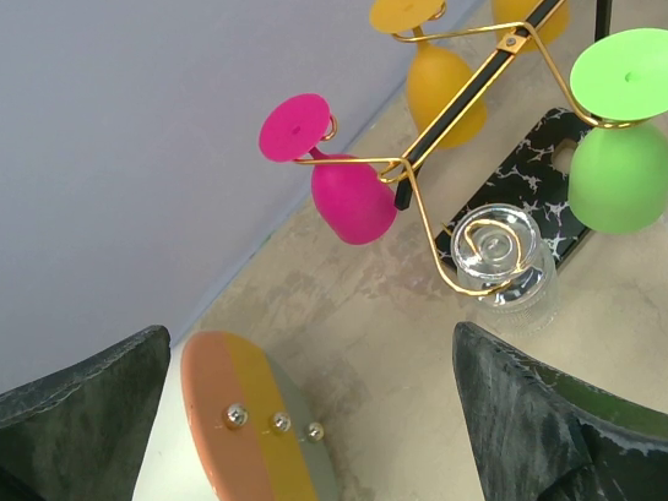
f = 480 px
Work out how far the surface at (16,473) is from the camera's viewpoint. (in m)
0.076
How far back from the lens is the surface at (184,212) (m)?
0.667
How far back from the lens is the surface at (412,490) (m)?
0.527
The surface at (288,259) nearer to the lens than the surface at (99,393)?
No
Find the distance between the surface at (275,343) and the camera. (in m)
0.682
Would you say the surface at (633,456) lies more than 0.12 meters from where the camera is?
No
